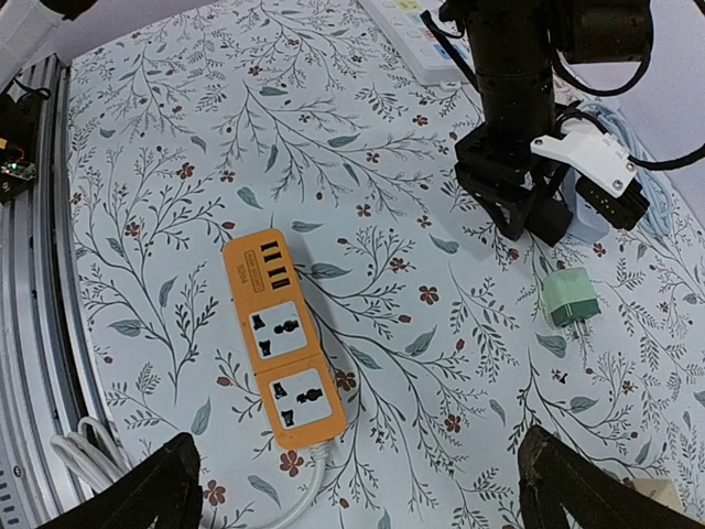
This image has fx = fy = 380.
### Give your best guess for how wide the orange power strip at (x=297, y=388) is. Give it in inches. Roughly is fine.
2 inches

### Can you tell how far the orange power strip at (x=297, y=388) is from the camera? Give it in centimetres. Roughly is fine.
24 centimetres

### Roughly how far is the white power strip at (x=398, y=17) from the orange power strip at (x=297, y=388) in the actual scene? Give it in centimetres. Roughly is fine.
46 centimetres

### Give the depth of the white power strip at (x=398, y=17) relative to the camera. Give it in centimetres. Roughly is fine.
43 centimetres

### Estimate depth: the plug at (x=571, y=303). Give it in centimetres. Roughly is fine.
28 centimetres

